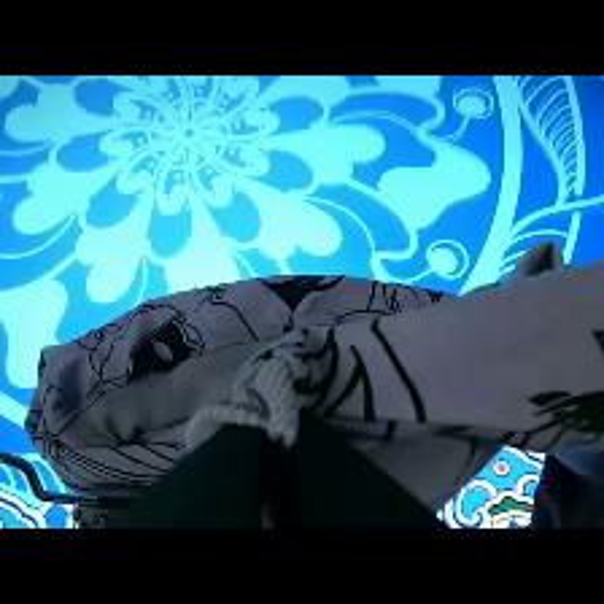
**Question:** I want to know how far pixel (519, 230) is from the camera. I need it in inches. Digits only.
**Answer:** 22.0

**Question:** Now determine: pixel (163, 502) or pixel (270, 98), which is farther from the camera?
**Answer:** pixel (270, 98)

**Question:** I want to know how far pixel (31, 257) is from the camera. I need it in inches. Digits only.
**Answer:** 23.4

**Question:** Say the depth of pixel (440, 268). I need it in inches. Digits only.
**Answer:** 21.8

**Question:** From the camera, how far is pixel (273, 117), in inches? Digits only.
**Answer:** 24.0

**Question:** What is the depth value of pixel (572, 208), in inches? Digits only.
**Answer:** 22.0

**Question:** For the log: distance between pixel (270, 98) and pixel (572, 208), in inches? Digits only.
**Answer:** 11.9

